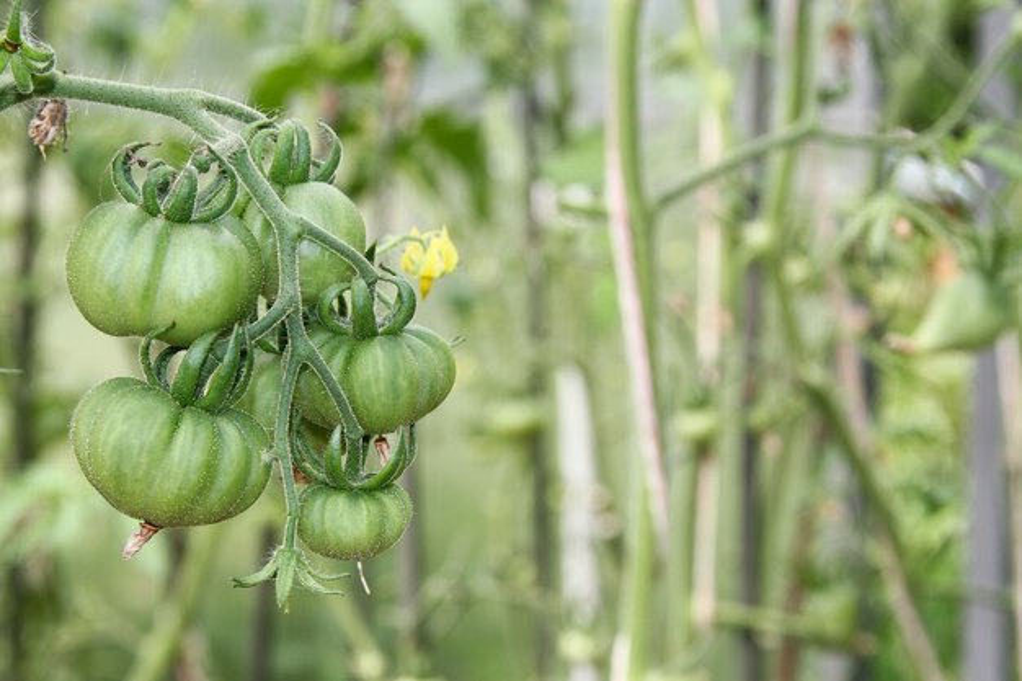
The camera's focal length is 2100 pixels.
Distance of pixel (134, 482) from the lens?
Approximately 0.606 meters.
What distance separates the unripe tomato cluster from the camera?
About 0.616 meters from the camera.
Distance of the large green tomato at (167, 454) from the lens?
About 0.603 meters from the camera.
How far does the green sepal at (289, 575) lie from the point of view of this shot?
Approximately 0.593 meters.
